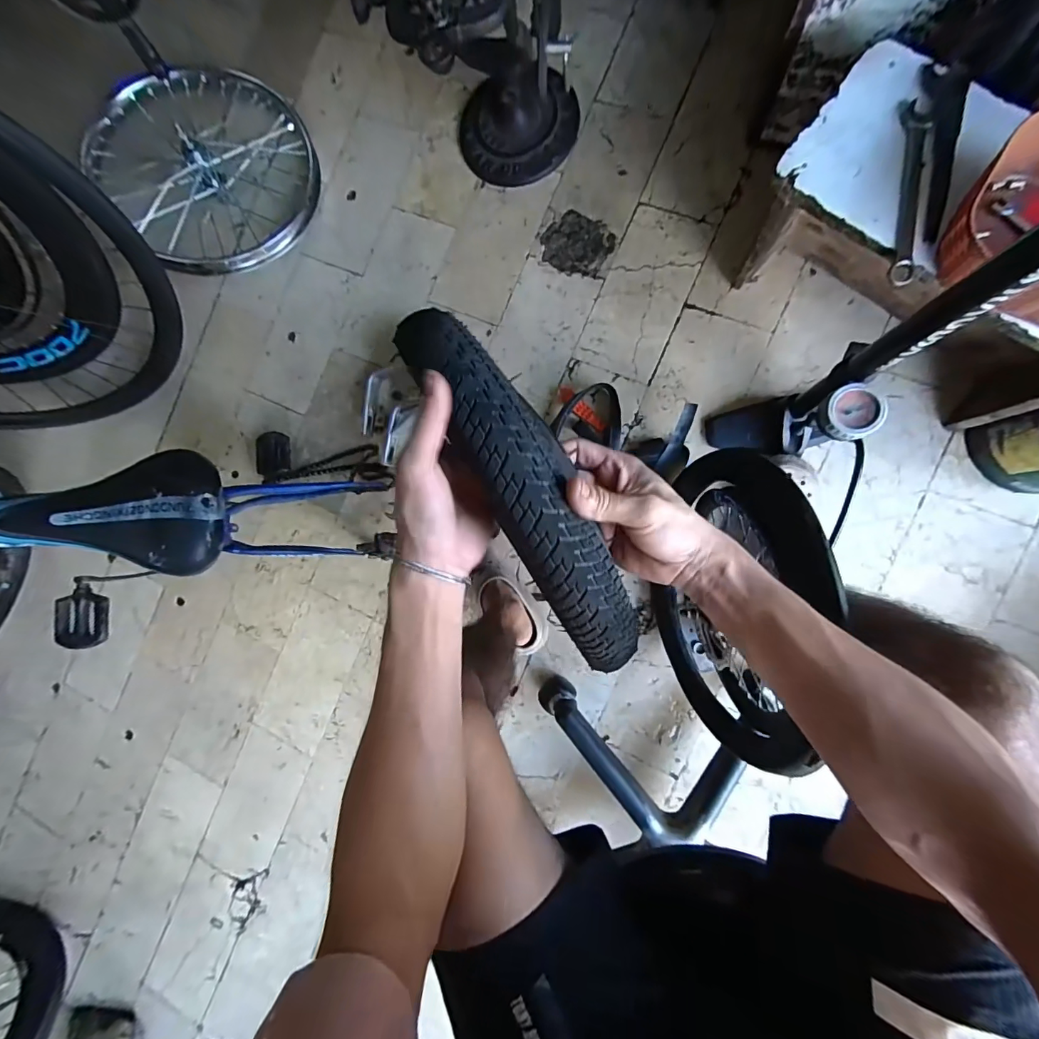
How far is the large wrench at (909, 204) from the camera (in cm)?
50.9
